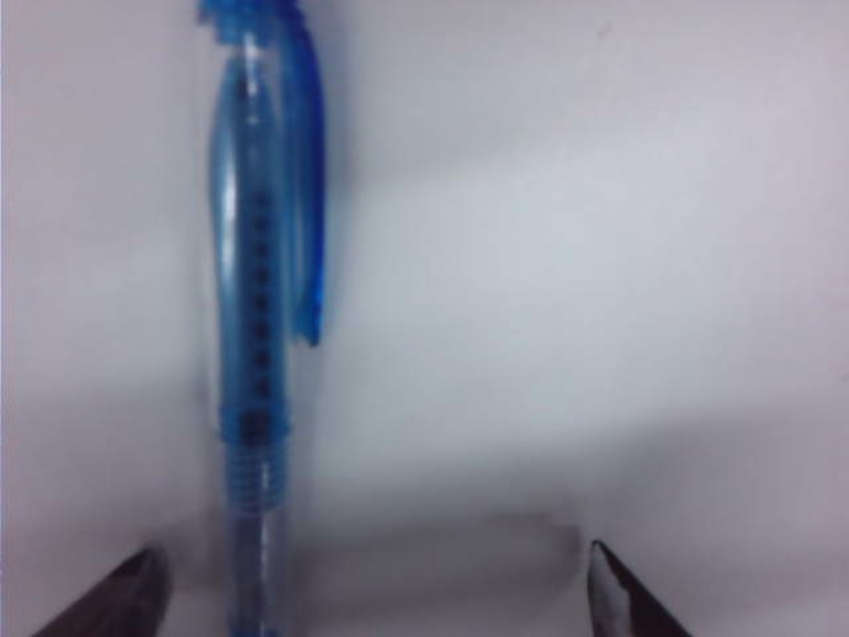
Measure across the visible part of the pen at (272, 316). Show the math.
Physical span ≈ 1.5 cm
Edges: (219, 319), (320, 315)
Span in pixels = √((320 − 219)² + (319 − 315)²) = 101 px
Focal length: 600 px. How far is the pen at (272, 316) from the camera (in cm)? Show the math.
Depth = focal length × physical span / span in pixels = 600 × 1.5 / 101 = 8.9 cm
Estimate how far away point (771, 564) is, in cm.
11.0
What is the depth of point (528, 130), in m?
0.089
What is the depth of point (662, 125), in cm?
8.9
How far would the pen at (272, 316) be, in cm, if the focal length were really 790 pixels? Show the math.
Depth = focal length × physical span / span in pixels = 790 × 1.5 / 101 = 11.7 cm
